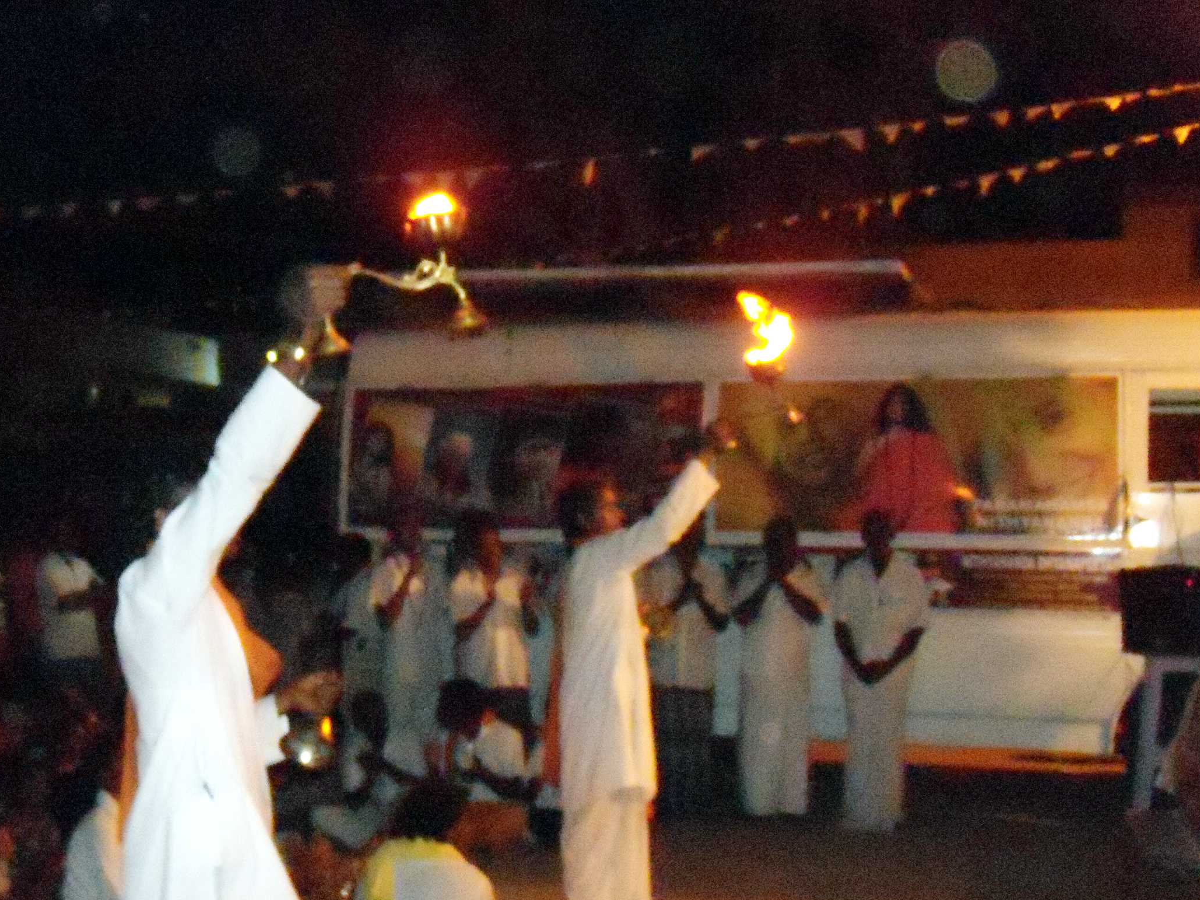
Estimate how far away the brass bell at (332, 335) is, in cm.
325.0
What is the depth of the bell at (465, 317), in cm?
325.0
